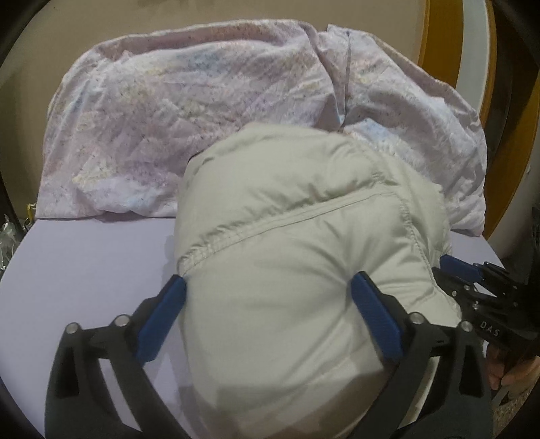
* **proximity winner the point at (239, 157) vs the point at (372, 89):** The point at (239, 157).
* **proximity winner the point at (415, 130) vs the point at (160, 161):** The point at (160, 161).
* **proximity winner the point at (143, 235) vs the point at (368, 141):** The point at (143, 235).
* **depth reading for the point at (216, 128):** 244 millimeters.
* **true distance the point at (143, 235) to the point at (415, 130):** 481 millimeters.
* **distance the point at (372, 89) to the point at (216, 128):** 265 millimeters.
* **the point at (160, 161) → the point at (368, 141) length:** 318 millimeters.
